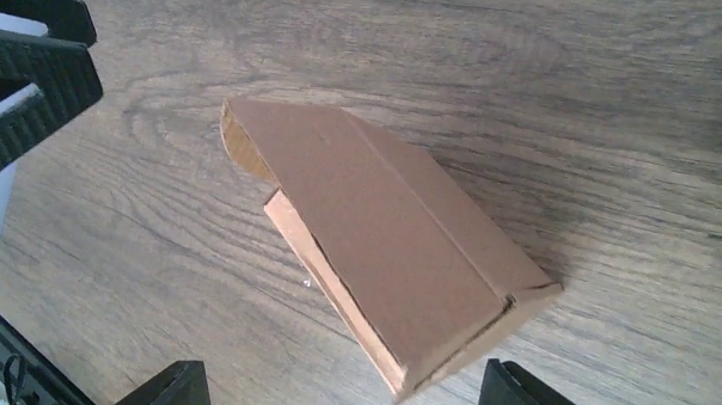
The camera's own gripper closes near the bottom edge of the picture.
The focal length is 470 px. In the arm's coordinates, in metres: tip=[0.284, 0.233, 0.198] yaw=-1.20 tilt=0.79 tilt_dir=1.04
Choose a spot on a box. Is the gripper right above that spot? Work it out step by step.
Box: pixel (426, 280)
Spot straight below the gripper: (415, 365)
Gap right in the picture ≈ -0.006 m (measured in the arm's xy plane; from this camera angle, the point appears right of the landing spot)
Gap up in the picture ≈ 0.024 m
Picture right, in the arm's axes = (cos(yaw), sin(yaw)) = (cos(-1.20), sin(-1.20)) = (0.362, -0.932)
Picture up, in the arm's axes = (-sin(yaw), cos(yaw)) = (0.932, 0.362)
Move = gap right * picture right + gap up * picture up = -0.006 * (0.362, -0.932) + 0.024 * (0.932, 0.362) = (0.020, 0.014) m
New position = tip + move = (0.284, 0.233) + (0.020, 0.014) = (0.304, 0.247) m
Distance to move = sqrt(0.020^2 + 0.014^2) = 0.024 m
Lined up (within 0.02 m)? 0.024 >= 0.02, so no
